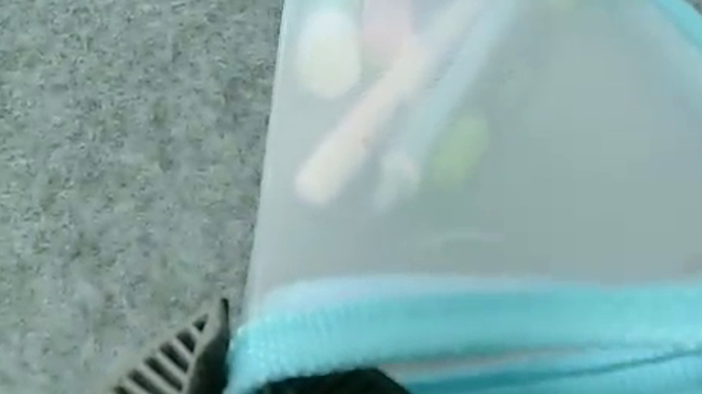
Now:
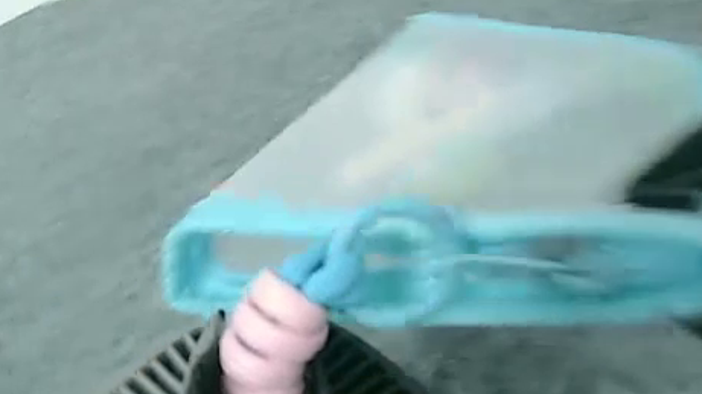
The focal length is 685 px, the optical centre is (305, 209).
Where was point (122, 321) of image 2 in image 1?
out of view
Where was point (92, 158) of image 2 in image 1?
out of view
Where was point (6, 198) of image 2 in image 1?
out of view
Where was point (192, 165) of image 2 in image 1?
[25, 89]
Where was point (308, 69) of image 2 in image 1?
out of view
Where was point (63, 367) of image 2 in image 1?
out of view
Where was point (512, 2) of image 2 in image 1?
out of view
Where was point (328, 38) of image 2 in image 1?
out of view
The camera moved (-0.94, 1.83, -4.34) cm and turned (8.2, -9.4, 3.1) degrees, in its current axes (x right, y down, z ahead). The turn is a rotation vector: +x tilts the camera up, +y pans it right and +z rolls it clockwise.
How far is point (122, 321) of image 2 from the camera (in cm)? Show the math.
Match in image 1: out of view, so can't triangulate
Depth by eye ≈ 27.7 cm
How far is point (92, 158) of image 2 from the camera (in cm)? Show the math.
Match in image 1: out of view, so can't triangulate
Depth by eye ≈ 33.2 cm
